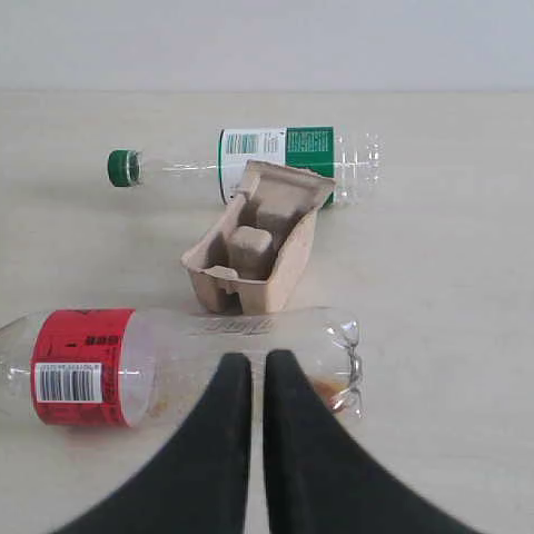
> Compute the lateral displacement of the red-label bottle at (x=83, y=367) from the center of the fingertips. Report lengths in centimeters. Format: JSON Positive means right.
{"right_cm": -8.5}
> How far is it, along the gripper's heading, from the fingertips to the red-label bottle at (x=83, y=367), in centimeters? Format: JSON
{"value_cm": 13.5}
